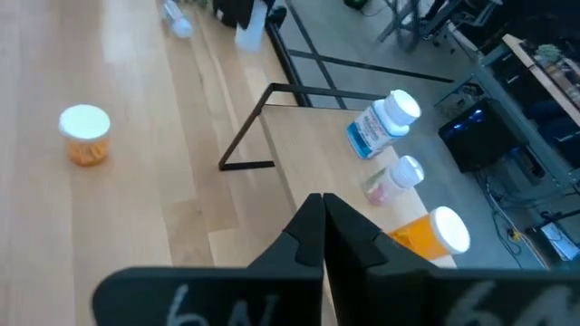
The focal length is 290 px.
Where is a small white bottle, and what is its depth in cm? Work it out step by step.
Location: (401, 176)
Endpoints: (367, 197), (420, 164)
Size in pixels = sqrt((420 - 367)^2 + (197 - 164)^2) = 62 px
Actual size: about 6.8 cm
Distance = focal length * actual size / size in pixels = 290 * 6.8 / 62 = 31.8 cm
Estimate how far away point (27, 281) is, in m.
0.275
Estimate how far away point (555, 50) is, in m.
2.462
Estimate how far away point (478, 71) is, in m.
2.665
